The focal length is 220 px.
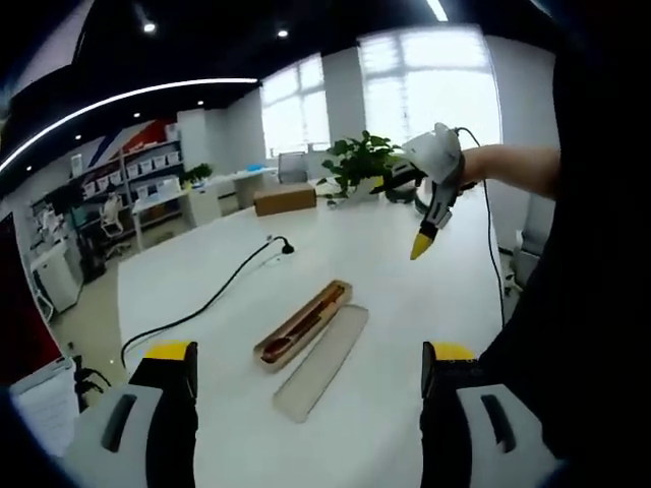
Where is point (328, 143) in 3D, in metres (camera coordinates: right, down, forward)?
(0.164, -1.565, 3.056)

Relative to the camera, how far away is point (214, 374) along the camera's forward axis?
0.28m

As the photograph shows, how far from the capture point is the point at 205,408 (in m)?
0.22

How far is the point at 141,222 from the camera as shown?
3399 mm

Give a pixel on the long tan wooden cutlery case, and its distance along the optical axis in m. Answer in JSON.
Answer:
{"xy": [305, 322], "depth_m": 0.367}

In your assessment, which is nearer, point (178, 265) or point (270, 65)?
point (178, 265)

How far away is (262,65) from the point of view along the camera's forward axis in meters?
2.99

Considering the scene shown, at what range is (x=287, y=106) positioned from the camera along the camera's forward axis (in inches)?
127.88

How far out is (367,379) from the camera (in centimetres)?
26.6

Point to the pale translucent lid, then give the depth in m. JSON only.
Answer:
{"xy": [323, 363], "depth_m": 0.301}

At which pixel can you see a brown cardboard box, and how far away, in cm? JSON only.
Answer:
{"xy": [285, 198], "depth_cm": 98.9}

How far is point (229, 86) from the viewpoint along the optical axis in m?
3.65

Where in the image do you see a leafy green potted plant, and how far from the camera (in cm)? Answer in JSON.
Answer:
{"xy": [356, 162], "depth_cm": 100.4}

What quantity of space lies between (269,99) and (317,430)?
4603 mm

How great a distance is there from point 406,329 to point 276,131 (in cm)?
415.1

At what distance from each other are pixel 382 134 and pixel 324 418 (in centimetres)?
290.5

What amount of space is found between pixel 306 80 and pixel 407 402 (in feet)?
12.82

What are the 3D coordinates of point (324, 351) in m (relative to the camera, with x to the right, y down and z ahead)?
(0.013, 0.172, 0.323)

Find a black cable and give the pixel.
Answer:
(214, 295)

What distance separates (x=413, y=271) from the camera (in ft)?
1.64

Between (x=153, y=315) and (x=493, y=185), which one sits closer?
(x=153, y=315)

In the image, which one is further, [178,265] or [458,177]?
[178,265]
